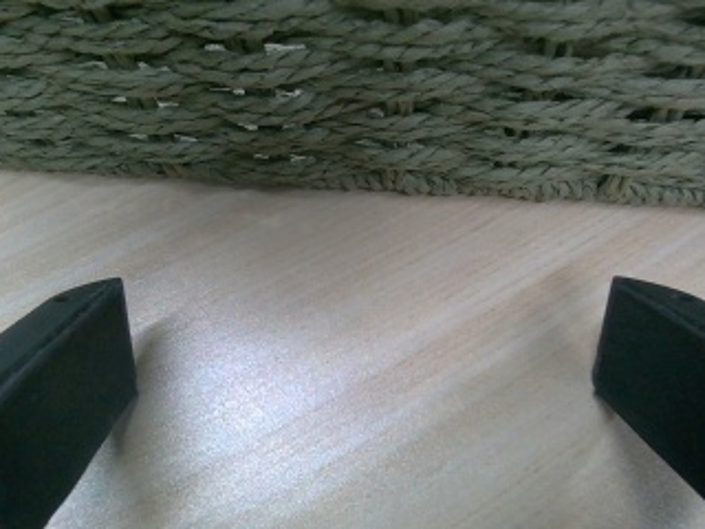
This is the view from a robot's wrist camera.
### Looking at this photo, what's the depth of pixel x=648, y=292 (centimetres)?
8.0

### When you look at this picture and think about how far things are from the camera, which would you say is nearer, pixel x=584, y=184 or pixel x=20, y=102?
pixel x=20, y=102

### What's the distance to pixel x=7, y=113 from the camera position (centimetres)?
9.9

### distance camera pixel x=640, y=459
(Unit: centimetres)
9.8

